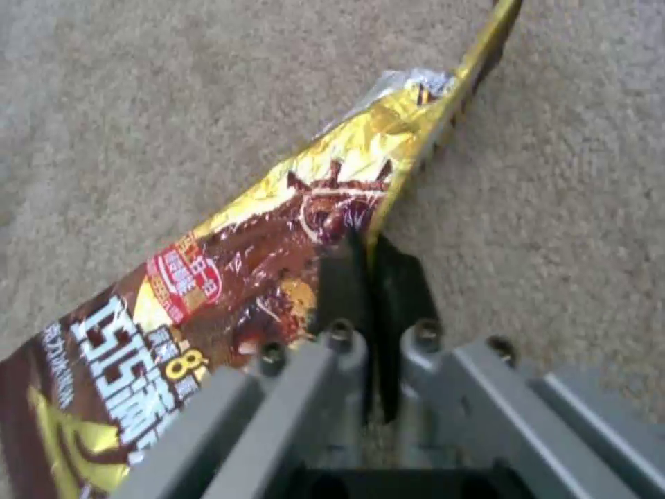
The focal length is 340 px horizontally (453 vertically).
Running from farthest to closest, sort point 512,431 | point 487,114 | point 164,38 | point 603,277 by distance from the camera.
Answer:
point 164,38 → point 487,114 → point 603,277 → point 512,431

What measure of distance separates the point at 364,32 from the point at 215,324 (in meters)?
0.125

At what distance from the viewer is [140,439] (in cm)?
10.8

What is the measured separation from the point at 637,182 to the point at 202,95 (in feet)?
0.618

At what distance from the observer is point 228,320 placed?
12.0 centimetres

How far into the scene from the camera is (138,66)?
0.624 feet

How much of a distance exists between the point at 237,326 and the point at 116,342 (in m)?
0.046

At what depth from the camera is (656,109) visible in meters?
0.126

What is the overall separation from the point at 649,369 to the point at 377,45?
0.139m

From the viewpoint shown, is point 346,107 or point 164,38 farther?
point 164,38

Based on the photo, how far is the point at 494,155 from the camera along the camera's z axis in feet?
0.435

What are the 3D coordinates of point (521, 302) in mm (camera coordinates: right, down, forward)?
(64, 13, 114)

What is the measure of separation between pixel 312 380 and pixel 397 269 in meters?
0.048

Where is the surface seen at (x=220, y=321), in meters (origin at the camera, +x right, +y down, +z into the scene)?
(-0.040, 0.019, 0.120)

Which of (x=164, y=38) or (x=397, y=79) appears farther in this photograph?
(x=164, y=38)

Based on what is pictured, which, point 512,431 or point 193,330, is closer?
point 512,431

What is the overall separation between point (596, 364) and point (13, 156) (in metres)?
0.279

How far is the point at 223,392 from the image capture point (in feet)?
0.249

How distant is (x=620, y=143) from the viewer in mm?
125

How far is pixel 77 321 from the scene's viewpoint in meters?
0.129

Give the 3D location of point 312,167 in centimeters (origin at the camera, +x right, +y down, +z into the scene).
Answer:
(-0.8, -2.5, 13.7)

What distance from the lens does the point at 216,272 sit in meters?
0.127

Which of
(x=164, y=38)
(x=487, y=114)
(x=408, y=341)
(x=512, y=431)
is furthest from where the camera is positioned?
(x=164, y=38)
